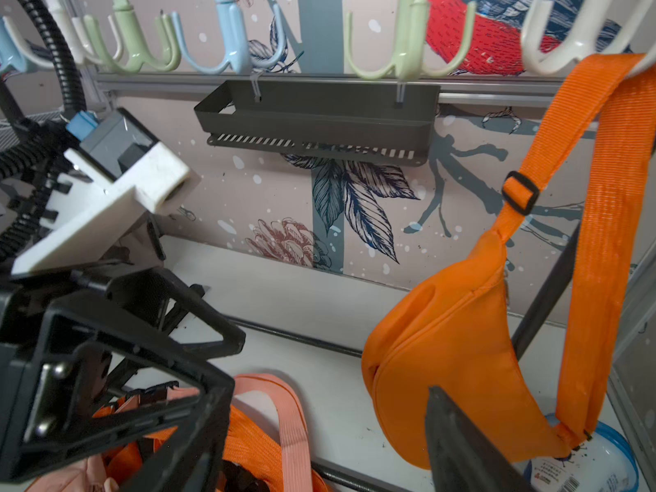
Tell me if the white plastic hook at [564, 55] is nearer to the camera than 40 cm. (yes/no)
yes
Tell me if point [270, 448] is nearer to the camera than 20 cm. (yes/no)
no
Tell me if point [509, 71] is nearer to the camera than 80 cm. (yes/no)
yes
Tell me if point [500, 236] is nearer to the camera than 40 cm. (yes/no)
yes
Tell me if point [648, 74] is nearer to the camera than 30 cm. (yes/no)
yes
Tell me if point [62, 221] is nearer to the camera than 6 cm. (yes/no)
no
